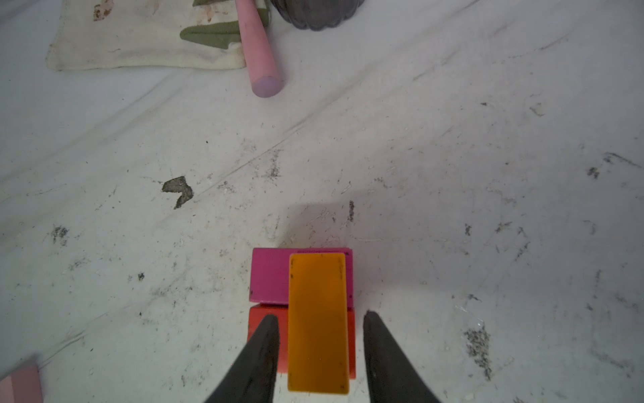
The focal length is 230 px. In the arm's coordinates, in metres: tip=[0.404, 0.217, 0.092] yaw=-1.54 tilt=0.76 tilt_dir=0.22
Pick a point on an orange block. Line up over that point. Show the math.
Orange block: at (318, 332)
Where the gripper would land: (322, 314)
Error right in the picture ≈ -0.001 m
Error up in the picture ≈ -0.007 m
Picture right, in the arm's axes = (cos(yaw), sin(yaw)) = (cos(-1.54), sin(-1.54)) = (0.031, -1.000)
Picture up, in the arm's axes = (-sin(yaw), cos(yaw)) = (1.000, 0.031)
Move = error right × picture right + error up × picture up = -0.001 × (0.031, -1.000) + (-0.007) × (1.000, 0.031) = (-0.007, 0.001) m
Target = tip + move = (0.404, 0.217) + (-0.007, 0.001) = (0.397, 0.218) m
Length of the move = √((-0.007)² + 0.001²) = 0.007 m
Lined up to begin with (within 0.02 m)? 0.007 < 0.02, so yes
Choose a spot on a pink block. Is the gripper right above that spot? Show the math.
Pink block: at (269, 266)
Where the gripper would land: (322, 314)
Error right in the picture ≈ -0.033 m
Error up in the picture ≈ 0.021 m
Picture right, in the arm's axes = (cos(yaw), sin(yaw)) = (cos(-1.54), sin(-1.54)) = (0.031, -1.000)
Picture up, in the arm's axes = (-sin(yaw), cos(yaw)) = (1.000, 0.031)
Move = error right × picture right + error up × picture up = -0.033 × (0.031, -1.000) + 0.021 × (1.000, 0.031) = (0.020, 0.034) m
Target = tip + move = (0.404, 0.217) + (0.020, 0.034) = (0.424, 0.251) m
Length of the move = √(0.020² + 0.034²) = 0.039 m
Lined up (within 0.02 m)? 0.039 ≥ 0.02, so no
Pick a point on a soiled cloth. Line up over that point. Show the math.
Soiled cloth: at (110, 32)
Where the gripper would land: (322, 314)
Error right in the picture ≈ -0.239 m
Error up in the picture ≈ 0.253 m
Picture right, in the arm's axes = (cos(yaw), sin(yaw)) = (cos(-1.54), sin(-1.54)) = (0.031, -1.000)
Picture up, in the arm's axes = (-sin(yaw), cos(yaw)) = (1.000, 0.031)
Move = error right × picture right + error up × picture up = -0.239 × (0.031, -1.000) + 0.253 × (1.000, 0.031) = (0.246, 0.247) m
Target = tip + move = (0.404, 0.217) + (0.246, 0.247) = (0.650, 0.464) m
Length of the move = √(0.246² + 0.247²) = 0.349 m
Lined up to begin with (within 0.02 m)? 0.349 ≥ 0.02, so no
